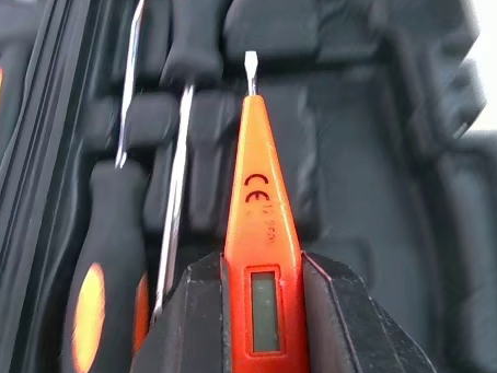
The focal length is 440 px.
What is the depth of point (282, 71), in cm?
16.6
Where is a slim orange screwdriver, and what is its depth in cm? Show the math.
Location: (255, 255)
Edge pixels: (227, 273), (301, 271)
Size in pixels = √((301 - 227)² + (273 - 271)²) = 74 px
Actual size ≈ 1.5 cm
Depth = focal length × actual size / size in pixels = 440 × 1.5 / 74 = 8.9 cm
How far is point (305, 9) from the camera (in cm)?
16.2
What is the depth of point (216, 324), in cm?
6.8
